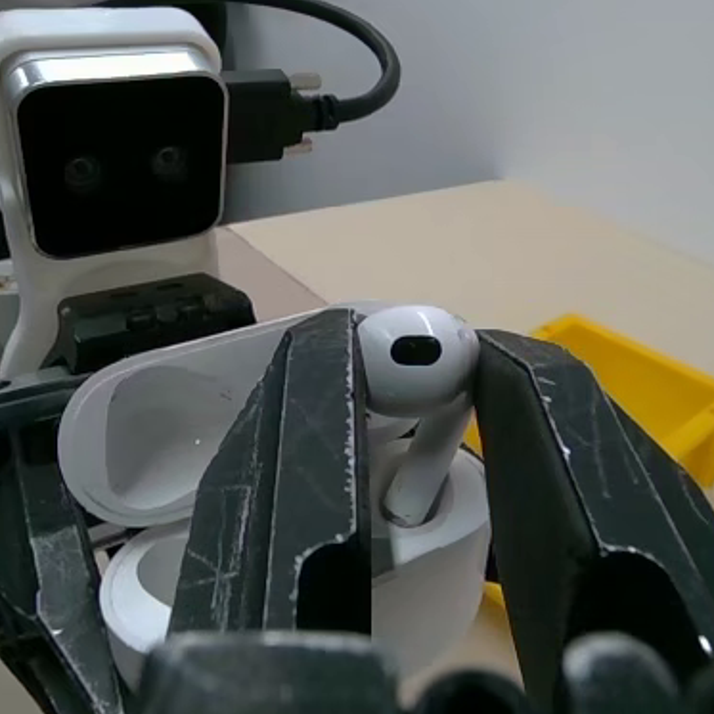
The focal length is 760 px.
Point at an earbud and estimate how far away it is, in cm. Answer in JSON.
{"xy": [418, 360], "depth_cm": 9.4}
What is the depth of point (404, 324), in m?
0.096
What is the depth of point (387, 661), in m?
0.048
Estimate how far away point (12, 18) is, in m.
0.146
